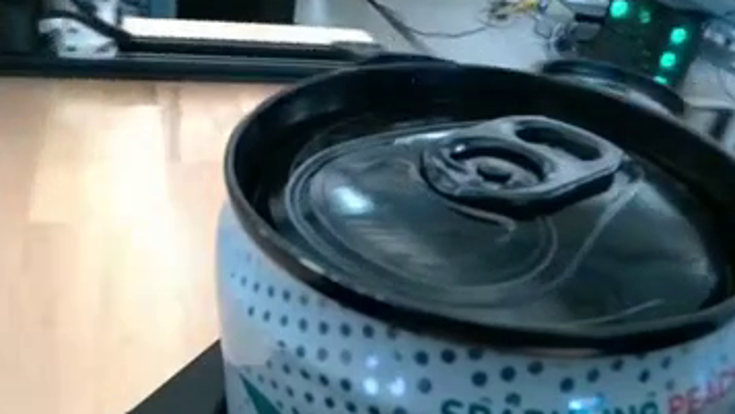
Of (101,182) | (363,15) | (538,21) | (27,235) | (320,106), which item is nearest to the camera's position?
(320,106)

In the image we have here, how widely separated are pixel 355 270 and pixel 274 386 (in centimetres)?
1.4

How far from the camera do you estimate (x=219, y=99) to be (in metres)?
0.664

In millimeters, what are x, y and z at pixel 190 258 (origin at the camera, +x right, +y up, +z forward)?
(-118, -35, 444)

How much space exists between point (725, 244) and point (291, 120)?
2.11 inches

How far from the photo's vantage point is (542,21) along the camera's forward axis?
409.1 cm

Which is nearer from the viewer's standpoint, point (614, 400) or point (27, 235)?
point (614, 400)

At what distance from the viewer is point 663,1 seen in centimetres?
324.5

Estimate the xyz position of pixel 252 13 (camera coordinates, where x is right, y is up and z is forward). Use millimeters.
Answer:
(-478, 793, 2824)

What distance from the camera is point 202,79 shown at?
695 millimetres

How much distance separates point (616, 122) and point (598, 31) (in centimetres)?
384.4

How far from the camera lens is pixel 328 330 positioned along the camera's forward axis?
0.061 metres

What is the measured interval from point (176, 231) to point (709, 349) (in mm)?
438

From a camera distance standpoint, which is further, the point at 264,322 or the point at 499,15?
the point at 499,15

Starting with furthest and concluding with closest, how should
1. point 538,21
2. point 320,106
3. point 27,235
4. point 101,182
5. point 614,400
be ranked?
point 538,21
point 101,182
point 27,235
point 320,106
point 614,400

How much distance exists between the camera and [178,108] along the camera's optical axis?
0.632 m

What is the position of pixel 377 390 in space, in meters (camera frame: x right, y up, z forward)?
(0.001, -0.016, 0.059)

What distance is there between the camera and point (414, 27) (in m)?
3.696

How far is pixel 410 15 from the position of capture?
12.663 ft

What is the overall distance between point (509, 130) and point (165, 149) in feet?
1.678

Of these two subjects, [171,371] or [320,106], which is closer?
[320,106]

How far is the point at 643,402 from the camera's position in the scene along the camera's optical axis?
0.059 m
